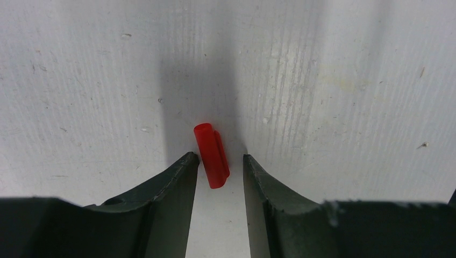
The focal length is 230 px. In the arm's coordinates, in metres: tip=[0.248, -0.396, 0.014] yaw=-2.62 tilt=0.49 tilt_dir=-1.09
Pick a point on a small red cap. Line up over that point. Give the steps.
Small red cap: pixel (211, 150)
Where the gripper would land: (218, 158)
Error right in the image: about -0.004 m
Error up in the image: about 0.008 m
Image right, in the arm's axes = (cos(yaw), sin(yaw)) = (cos(-2.62), sin(-2.62)) = (-0.867, -0.498)
Image up, in the arm's axes = (-sin(yaw), cos(yaw)) = (0.498, -0.867)
Move = error right * image right + error up * image up = -0.004 * (-0.867, -0.498) + 0.008 * (0.498, -0.867) = (0.007, -0.005) m
New position = tip + move = (0.248, -0.396) + (0.007, -0.005) = (0.255, -0.401) m
Length of the move = sqrt(0.007^2 + (-0.005)^2) = 0.009 m
Lined up before the move (within 0.02 m)? 0.009 < 0.02, so yes
